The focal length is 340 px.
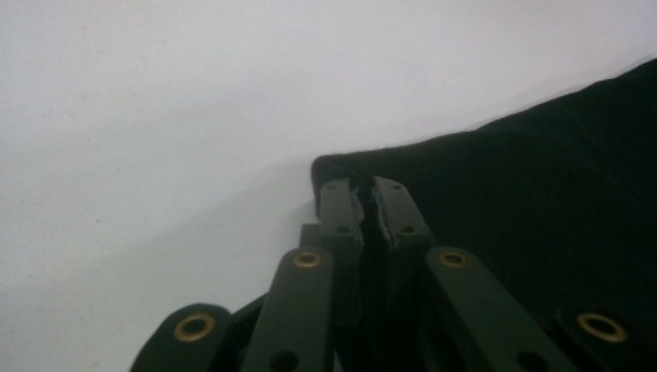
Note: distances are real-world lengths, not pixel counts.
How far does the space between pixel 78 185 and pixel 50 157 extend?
0.017 m

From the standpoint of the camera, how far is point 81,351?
0.096 metres

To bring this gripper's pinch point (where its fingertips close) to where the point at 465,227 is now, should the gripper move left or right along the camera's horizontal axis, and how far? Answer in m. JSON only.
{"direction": "right", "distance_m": 0.045}

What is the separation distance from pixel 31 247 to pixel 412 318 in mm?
120

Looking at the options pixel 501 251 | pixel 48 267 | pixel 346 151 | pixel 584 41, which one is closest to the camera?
pixel 48 267

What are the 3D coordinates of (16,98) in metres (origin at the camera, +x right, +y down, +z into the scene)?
(-0.125, -0.035, 0.133)

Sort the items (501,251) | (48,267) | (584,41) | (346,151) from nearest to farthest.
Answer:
(48,267) → (501,251) → (346,151) → (584,41)

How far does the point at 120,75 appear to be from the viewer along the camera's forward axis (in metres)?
0.150

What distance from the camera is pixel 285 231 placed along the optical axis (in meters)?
0.130

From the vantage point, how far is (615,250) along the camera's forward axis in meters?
0.148

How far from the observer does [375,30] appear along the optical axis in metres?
0.214

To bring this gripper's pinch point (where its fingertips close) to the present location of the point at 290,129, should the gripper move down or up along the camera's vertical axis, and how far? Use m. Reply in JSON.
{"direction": "up", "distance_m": 0.034}

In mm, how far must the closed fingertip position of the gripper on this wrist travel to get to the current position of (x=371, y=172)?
31

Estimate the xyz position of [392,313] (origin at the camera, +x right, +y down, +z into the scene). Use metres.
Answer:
(0.015, 0.030, 0.080)

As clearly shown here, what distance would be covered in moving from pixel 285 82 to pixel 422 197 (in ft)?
0.293

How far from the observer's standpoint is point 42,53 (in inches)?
5.80

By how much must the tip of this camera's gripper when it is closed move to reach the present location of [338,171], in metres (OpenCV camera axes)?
(-0.006, -0.013, 0.023)

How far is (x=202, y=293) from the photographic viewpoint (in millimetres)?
111

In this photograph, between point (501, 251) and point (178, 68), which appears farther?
point (178, 68)

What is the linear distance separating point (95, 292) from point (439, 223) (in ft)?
0.397

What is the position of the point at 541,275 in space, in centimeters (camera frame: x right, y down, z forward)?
(8.1, 3.4, 12.8)

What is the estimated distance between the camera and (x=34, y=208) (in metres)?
0.114

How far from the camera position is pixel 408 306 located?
0.080 metres

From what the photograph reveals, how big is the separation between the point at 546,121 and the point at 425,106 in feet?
0.250

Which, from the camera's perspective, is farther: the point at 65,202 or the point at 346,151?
the point at 346,151

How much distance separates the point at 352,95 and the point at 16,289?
0.153 metres

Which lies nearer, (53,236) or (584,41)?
(53,236)
